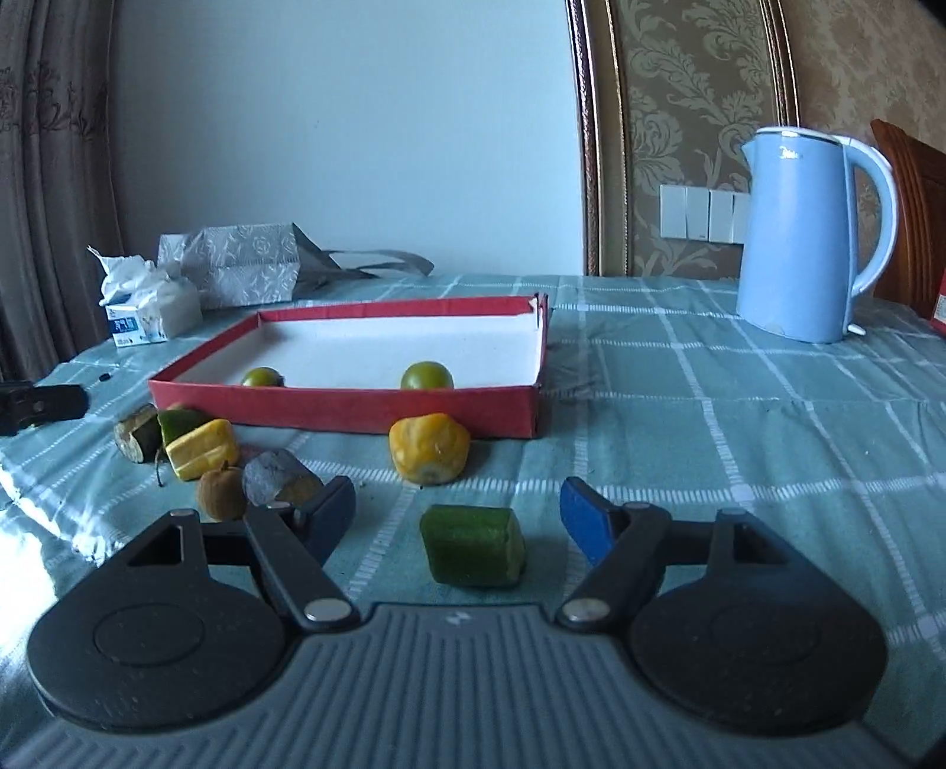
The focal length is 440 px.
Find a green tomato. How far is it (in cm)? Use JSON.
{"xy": [428, 375], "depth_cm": 27.7}
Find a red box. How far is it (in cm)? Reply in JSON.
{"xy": [343, 359], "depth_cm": 39.0}
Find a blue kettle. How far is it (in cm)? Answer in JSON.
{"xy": [799, 278], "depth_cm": 34.8}
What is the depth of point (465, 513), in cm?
16.3
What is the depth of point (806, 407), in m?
0.248
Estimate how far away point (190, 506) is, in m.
0.214
